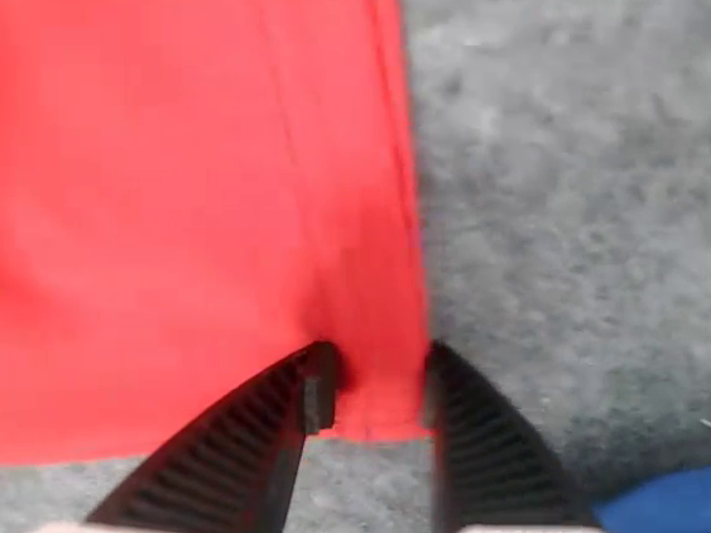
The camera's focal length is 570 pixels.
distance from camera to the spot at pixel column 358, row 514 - 0.143m.
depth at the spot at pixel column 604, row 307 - 0.109m.
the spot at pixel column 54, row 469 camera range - 0.144m.
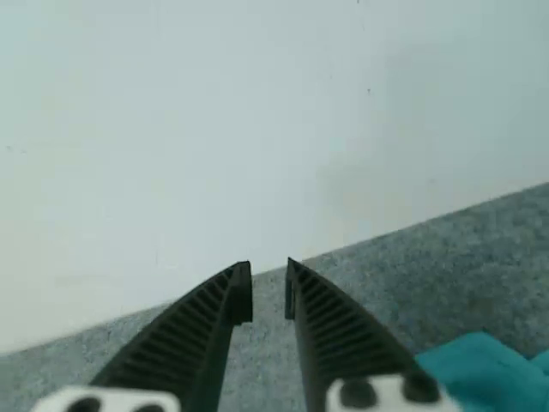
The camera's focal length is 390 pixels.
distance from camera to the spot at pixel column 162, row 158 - 0.259m.
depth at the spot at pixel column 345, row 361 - 0.085m.
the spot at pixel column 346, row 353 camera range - 0.087m.
